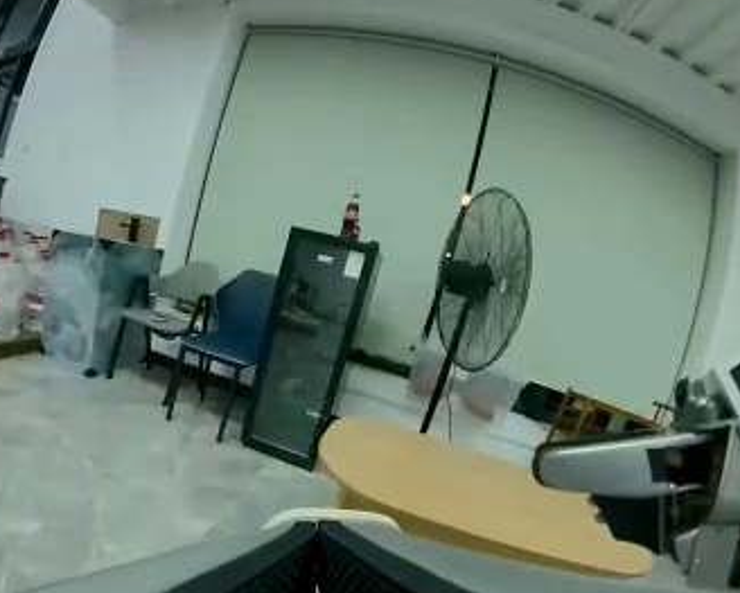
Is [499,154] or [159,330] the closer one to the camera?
[159,330]

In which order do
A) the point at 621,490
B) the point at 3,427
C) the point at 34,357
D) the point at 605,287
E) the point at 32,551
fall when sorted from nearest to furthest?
the point at 621,490 < the point at 32,551 < the point at 3,427 < the point at 34,357 < the point at 605,287

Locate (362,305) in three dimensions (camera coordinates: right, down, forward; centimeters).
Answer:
(-3.2, 3.6, 141.9)

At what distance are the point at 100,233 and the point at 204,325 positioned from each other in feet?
3.89

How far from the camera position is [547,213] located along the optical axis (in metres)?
2.07

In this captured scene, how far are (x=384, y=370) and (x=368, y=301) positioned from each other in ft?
2.42

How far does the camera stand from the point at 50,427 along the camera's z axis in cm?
97.8

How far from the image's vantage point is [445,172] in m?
2.12

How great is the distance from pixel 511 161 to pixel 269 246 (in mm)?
1625

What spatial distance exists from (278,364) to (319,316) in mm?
281

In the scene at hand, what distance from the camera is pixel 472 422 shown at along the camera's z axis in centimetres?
177.2

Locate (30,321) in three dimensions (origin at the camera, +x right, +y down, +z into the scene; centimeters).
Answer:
(-216.2, 7.1, 156.5)

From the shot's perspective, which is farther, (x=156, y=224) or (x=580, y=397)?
(x=156, y=224)

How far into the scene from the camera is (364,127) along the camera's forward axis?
84.85 inches

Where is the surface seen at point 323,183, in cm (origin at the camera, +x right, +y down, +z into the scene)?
(-28.3, -72.9, 216.6)

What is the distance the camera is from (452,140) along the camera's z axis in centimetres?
211.7

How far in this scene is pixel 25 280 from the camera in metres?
1.51

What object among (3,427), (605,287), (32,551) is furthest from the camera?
(605,287)

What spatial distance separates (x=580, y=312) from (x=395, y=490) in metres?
1.87

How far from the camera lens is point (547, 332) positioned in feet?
6.73

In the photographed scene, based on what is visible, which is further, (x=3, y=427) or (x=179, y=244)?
(x=179, y=244)

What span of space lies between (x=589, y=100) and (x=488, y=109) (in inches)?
29.15

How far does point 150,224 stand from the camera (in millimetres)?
2004
